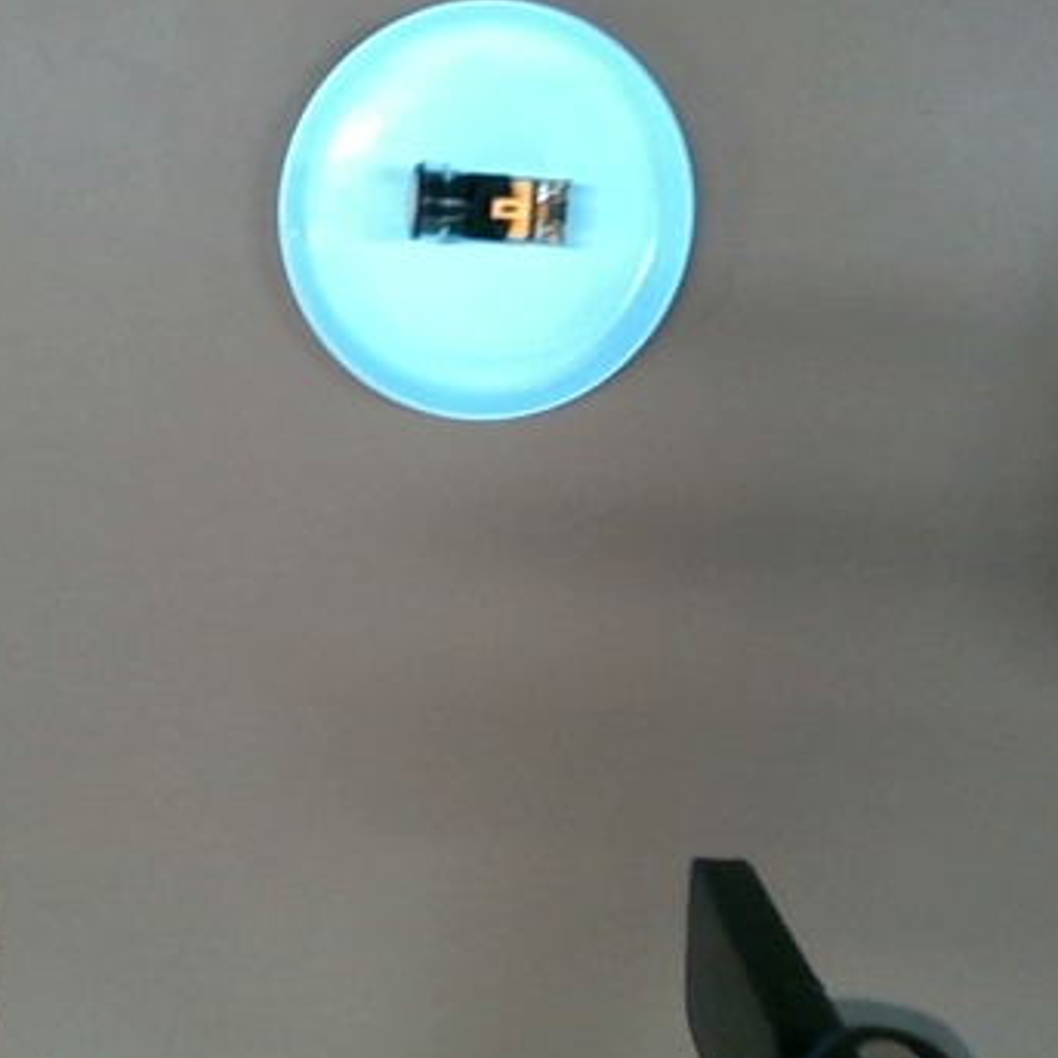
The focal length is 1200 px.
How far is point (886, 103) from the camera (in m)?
0.539
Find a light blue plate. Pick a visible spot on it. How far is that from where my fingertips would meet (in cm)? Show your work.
Where the fingertips would meet: pixel (335, 925), depth ≈ 16.4 cm
Light blue plate: pixel (458, 328), depth ≈ 56.4 cm
Ahead = object depth − fingertip depth = 56.4 − 16.4 = 40.0 cm
Right of the fingertips ≈ 3.2 cm
Down from the fingertips ≈ -13.0 cm
Total distance = √(ahead² + right² + down²) = √(40.0² + 3.2² + (-13.0)²) = 42.2 cm
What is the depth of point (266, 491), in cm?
58.8
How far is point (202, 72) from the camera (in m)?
0.543
